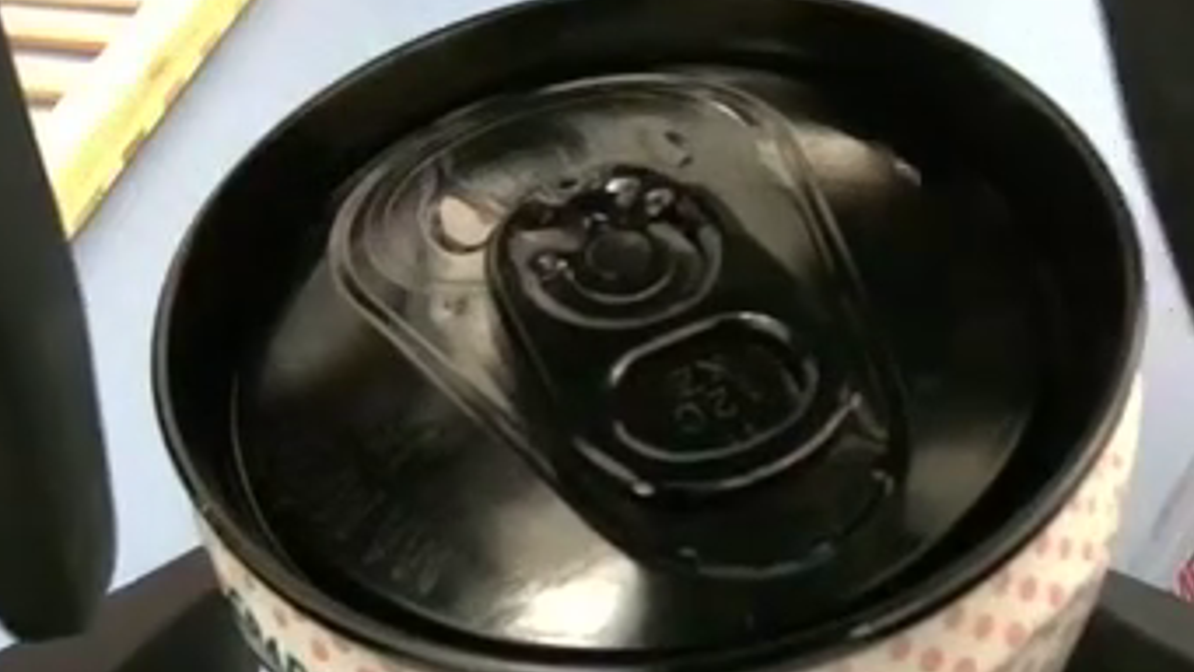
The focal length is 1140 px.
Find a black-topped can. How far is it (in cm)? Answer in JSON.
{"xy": [653, 309], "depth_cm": 7.7}
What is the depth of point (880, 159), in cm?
8.6
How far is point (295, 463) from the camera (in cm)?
7.7
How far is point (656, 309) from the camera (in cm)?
7.7
